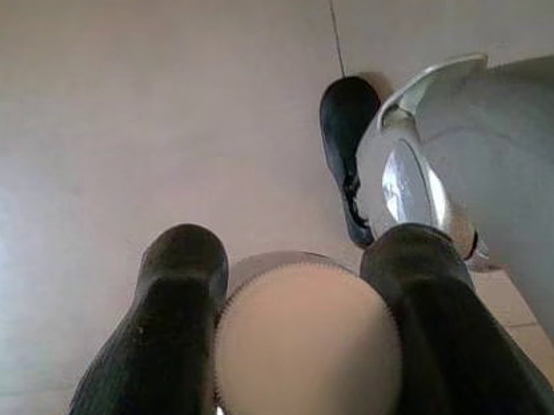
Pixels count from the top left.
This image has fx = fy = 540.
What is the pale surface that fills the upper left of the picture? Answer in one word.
Floor
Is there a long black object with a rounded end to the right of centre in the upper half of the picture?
Yes, there is.
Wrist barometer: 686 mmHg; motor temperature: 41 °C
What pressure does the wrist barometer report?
The wrist barometer reports 686 mmHg.
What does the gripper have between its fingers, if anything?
It has a pale, round, lid-like object with a finely ridged edge between its fingers.
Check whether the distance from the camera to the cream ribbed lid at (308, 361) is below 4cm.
No
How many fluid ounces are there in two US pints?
There are 32 US fluid ounces in two US pints.
